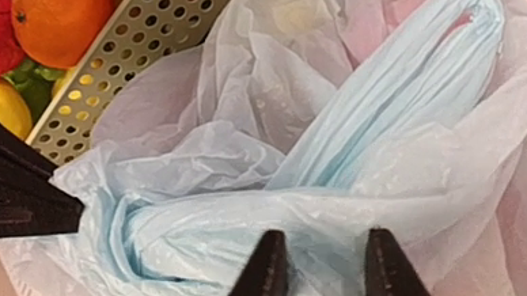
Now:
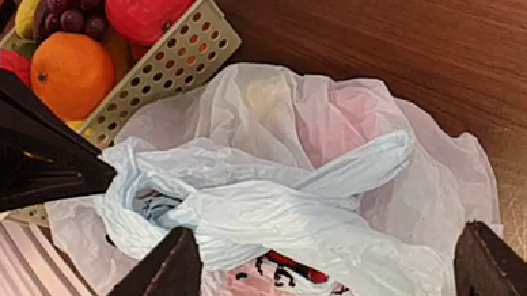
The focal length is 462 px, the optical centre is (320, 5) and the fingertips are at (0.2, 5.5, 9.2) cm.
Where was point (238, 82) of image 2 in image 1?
[252, 7]
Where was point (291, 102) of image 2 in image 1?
[333, 27]
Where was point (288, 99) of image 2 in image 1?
[329, 24]
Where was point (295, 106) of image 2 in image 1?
[339, 34]
